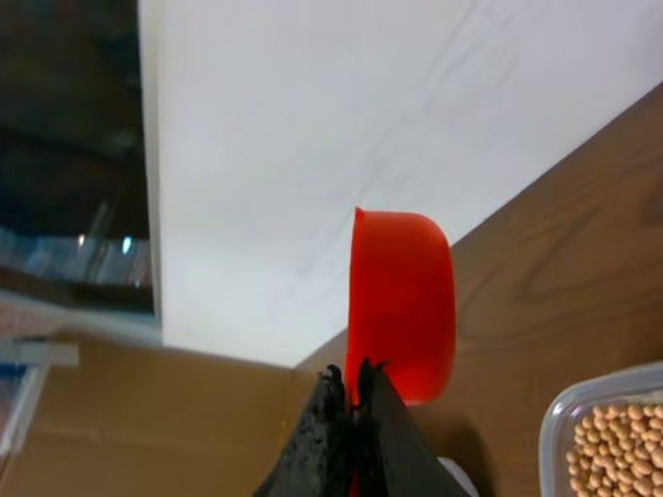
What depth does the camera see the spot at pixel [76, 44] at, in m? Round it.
Roughly 0.98 metres.
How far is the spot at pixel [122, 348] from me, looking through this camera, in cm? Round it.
The depth is 113 centimetres.
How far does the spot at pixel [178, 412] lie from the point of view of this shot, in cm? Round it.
Looks like 111 centimetres.
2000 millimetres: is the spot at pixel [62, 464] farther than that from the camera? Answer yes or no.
no
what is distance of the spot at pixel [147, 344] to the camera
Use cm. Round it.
115 centimetres, roughly.
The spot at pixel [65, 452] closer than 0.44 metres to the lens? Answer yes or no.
no
